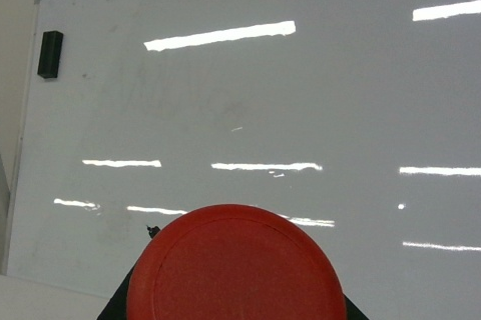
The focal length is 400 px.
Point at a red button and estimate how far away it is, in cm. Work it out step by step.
Pixel: (236, 304)
Edges: (127, 299), (343, 299)
Span in pixels = 343 - 127 = 216 px
Actual span ≈ 3.7 cm
Depth = focal length · actual span / span in pixels = 400 · 3.7 / 216 = 6.9 cm
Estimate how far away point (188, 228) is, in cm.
7.6
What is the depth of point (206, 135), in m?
0.851
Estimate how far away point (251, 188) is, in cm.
79.5
